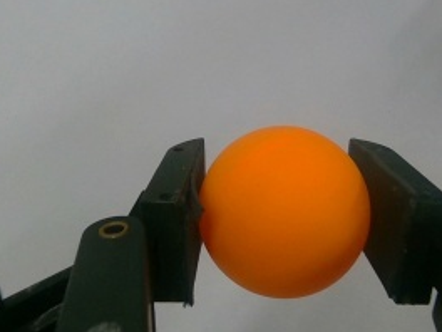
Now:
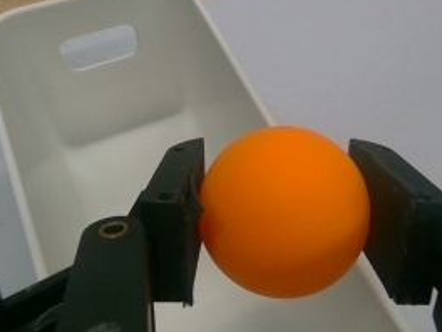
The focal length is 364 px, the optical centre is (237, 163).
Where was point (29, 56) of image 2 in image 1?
out of view
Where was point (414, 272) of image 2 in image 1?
on the gripper
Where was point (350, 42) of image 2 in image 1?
[6, 91]
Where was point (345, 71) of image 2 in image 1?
out of view
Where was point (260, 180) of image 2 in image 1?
moved
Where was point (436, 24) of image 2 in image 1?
[116, 33]
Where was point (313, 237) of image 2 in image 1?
moved
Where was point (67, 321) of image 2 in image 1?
on the gripper
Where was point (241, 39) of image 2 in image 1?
out of view
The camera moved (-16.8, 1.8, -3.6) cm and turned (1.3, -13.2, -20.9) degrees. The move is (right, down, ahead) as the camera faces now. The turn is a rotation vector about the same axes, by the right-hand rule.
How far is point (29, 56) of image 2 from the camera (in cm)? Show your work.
Match in image 1: out of view, so can't triangulate
Estimated depth ≈ 18.1 cm
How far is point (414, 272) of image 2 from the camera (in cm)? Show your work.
Match in image 1: it moves with the camera, so can't triangulate
Estimated depth ≈ 7.7 cm
